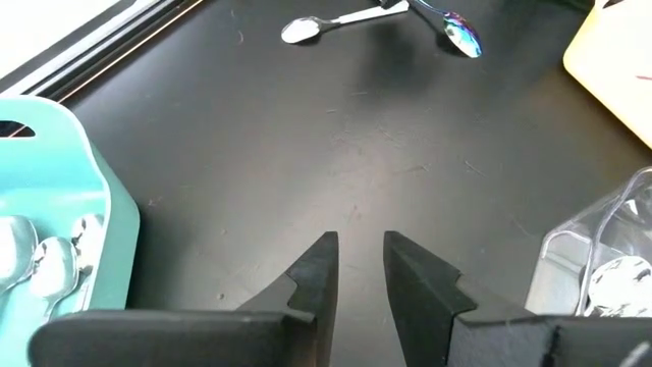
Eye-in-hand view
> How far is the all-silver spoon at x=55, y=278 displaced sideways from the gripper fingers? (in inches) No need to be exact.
left by 9 in
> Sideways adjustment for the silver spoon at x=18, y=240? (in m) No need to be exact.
left by 0.27 m
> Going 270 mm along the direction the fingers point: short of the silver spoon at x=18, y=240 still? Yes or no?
no
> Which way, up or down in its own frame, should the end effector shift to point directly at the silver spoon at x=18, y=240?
down
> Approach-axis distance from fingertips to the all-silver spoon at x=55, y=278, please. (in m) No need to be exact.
0.12 m
